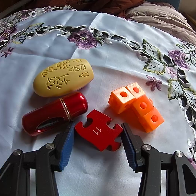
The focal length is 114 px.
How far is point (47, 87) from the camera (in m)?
0.11
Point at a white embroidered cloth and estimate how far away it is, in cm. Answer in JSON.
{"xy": [62, 43], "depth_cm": 18.0}
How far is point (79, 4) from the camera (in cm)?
39.4
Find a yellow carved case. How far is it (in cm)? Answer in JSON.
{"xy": [64, 76], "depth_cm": 11.9}
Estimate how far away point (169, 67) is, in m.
0.18
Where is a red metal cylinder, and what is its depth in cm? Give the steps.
Pixel: (54, 114)
Edge pixels: (50, 102), (59, 124)
Size in the image = √((59 - 50)² + (124 - 102)²) = 24 px
Physical size ≈ 2.2 cm
Depth = focal length × physical size / size in the image = 114 × 2.2 / 24 = 10.5 cm
